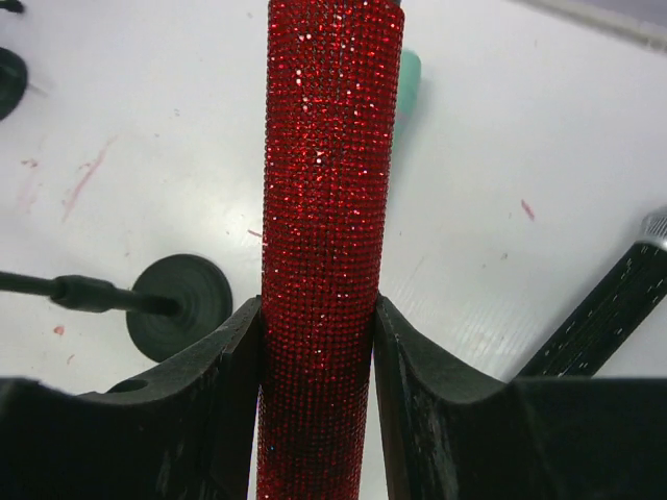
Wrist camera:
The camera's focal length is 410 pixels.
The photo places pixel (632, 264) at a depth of 31cm.
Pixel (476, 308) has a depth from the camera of 35cm.
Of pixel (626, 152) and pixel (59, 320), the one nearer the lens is pixel (626, 152).
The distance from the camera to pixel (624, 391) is 3cm.
